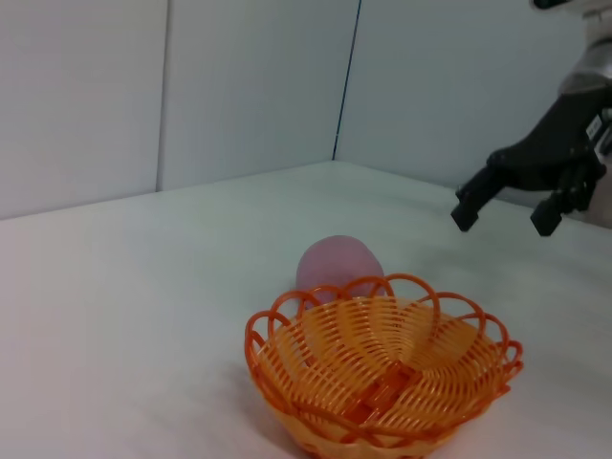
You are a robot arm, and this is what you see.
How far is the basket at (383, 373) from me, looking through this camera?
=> 33.0 cm
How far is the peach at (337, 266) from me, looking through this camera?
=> 37.6 cm
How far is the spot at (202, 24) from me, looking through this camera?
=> 59.5 cm
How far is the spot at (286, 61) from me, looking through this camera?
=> 73.1 cm
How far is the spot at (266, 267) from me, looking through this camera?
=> 48.4 cm
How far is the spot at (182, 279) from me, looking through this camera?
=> 44.0 cm
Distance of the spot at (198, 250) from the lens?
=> 49.9 cm
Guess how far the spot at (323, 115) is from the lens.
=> 84.3 cm
